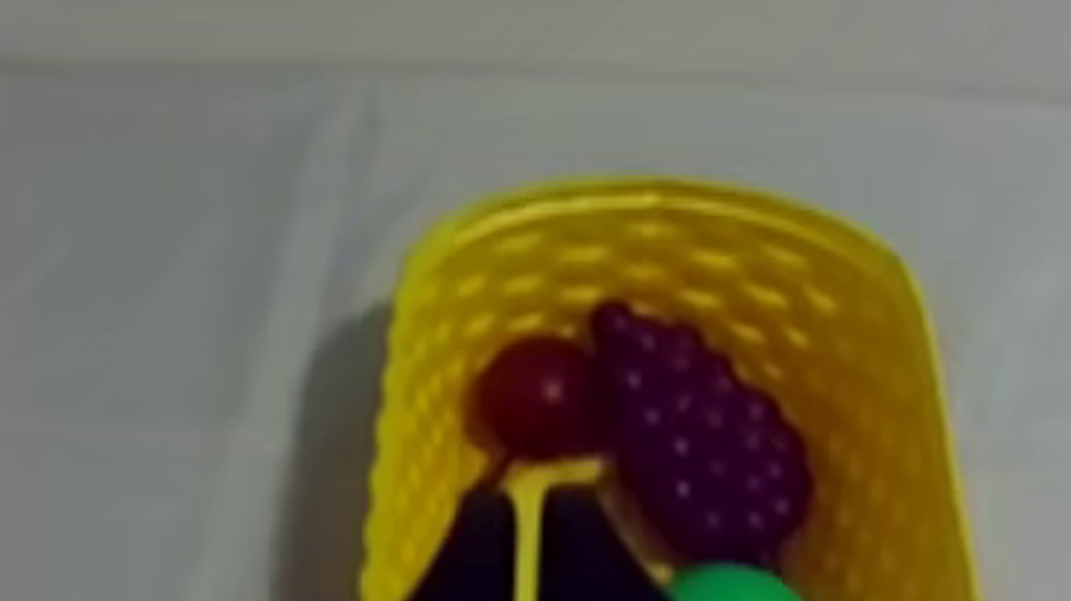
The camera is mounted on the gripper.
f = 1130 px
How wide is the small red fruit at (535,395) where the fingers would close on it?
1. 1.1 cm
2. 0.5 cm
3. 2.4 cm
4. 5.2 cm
4
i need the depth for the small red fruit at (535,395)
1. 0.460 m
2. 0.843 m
1
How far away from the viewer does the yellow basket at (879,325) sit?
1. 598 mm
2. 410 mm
2
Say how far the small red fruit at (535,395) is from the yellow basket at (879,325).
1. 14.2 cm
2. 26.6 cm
1
